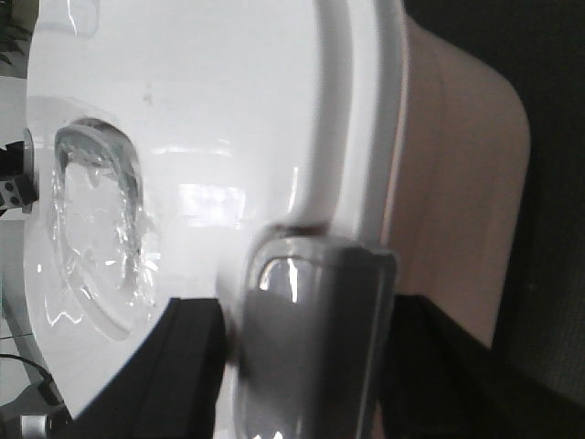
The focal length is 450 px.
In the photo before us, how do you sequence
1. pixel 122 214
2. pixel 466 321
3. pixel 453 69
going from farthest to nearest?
pixel 122 214 > pixel 466 321 > pixel 453 69

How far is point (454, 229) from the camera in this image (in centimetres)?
13.3

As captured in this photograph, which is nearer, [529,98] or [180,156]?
[180,156]

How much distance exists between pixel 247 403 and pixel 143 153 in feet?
0.316

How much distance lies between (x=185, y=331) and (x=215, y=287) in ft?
0.092

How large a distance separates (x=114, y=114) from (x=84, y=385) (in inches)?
5.00

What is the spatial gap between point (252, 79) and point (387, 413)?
0.261 feet

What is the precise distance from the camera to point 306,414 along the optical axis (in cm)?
8.9

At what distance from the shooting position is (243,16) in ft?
0.363

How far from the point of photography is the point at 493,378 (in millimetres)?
76

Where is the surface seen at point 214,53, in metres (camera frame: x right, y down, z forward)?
(-0.021, -0.041, 0.124)

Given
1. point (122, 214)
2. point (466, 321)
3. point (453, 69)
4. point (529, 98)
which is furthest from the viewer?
point (529, 98)

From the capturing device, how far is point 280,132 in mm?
103

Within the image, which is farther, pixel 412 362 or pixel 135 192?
pixel 135 192

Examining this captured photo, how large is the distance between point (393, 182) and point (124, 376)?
0.210 feet

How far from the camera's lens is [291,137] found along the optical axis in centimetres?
10.0

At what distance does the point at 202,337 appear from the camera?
0.088m

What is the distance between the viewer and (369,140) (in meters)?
0.093

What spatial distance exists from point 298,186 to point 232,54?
43 millimetres

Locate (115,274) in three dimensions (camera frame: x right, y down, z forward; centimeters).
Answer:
(-7.3, 2.9, 19.0)

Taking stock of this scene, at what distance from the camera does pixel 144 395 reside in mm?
74

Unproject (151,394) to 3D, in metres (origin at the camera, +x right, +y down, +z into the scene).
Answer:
(-0.023, 0.031, 0.074)

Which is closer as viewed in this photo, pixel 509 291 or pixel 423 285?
pixel 423 285
